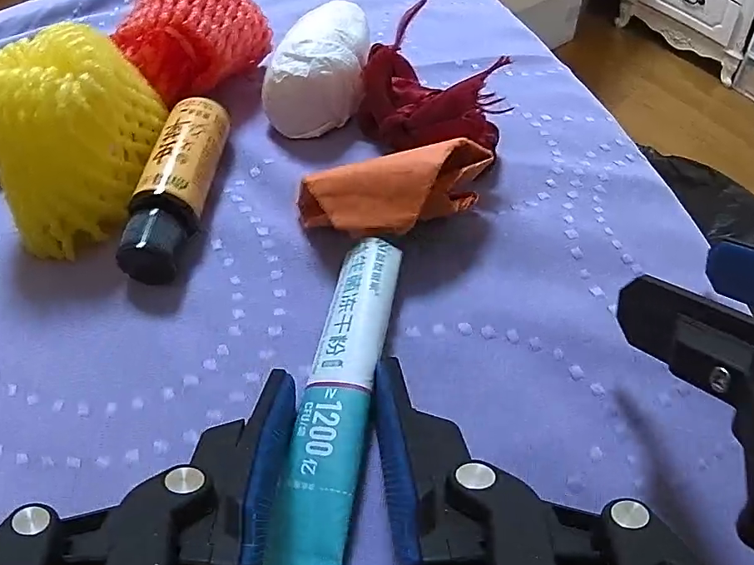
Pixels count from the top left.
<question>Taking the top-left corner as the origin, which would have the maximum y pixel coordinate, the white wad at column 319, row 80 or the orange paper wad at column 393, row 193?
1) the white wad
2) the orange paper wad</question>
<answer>2) the orange paper wad</answer>
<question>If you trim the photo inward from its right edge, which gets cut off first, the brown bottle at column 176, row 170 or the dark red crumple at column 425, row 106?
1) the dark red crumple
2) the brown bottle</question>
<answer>1) the dark red crumple</answer>
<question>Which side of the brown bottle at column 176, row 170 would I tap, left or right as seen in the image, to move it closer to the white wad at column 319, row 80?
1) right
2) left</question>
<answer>2) left</answer>
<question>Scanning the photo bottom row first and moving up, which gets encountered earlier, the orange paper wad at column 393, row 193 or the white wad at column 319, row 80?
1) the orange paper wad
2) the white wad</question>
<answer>1) the orange paper wad</answer>
